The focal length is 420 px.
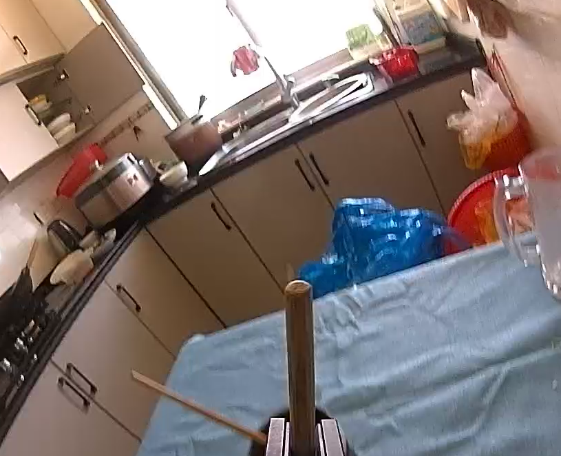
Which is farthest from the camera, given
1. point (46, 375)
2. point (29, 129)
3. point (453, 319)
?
point (29, 129)

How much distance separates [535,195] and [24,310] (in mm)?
1474

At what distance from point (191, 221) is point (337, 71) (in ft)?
2.980

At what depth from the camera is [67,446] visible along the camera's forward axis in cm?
96.8

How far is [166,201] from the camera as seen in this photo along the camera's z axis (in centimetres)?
164.8

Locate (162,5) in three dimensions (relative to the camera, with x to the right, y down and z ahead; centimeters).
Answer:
(-57.6, -112.9, 184.0)

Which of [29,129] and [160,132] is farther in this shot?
[160,132]

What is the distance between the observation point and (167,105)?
2058 mm

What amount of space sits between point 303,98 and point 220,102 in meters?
0.461

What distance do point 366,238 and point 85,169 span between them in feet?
4.799

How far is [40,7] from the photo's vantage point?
175.4 centimetres

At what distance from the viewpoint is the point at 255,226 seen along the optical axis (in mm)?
1631

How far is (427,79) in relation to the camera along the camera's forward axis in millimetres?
1255

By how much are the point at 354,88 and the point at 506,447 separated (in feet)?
4.581

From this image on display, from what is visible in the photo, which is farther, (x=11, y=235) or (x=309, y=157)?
(x=11, y=235)

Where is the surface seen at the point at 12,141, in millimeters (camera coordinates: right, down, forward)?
(-1107, -423, 1501)

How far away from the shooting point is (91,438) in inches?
41.66

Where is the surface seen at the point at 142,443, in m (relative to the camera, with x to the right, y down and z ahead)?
(-0.213, 0.314, 0.553)

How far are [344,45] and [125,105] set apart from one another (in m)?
1.090

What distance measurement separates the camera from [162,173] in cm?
202.9

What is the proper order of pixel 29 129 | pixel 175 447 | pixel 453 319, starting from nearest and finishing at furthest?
pixel 453 319, pixel 175 447, pixel 29 129

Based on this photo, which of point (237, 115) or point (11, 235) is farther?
point (237, 115)

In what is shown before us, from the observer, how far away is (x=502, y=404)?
1.087 feet
